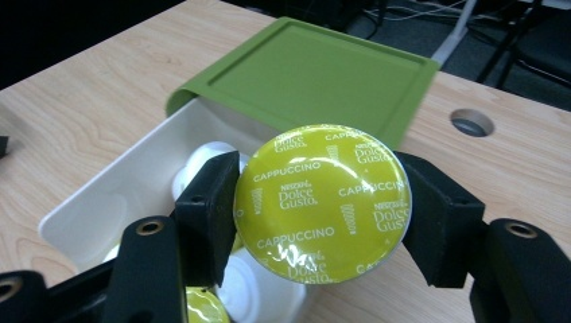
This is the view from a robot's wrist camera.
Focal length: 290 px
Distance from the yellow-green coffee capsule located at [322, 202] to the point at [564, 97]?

My estimate is 174.5 centimetres.

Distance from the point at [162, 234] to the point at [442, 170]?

My estimate is 30.9 centimetres.

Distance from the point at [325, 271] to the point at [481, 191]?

My estimate is 27.8 centimetres.

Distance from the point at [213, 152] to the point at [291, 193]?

My estimate is 12.3 centimetres.

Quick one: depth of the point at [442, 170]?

30.6 centimetres or so.

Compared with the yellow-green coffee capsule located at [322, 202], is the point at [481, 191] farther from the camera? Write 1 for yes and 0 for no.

1

